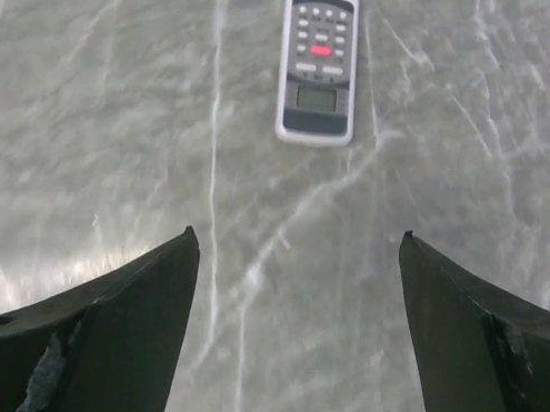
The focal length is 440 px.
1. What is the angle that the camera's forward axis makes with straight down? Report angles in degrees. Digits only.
6
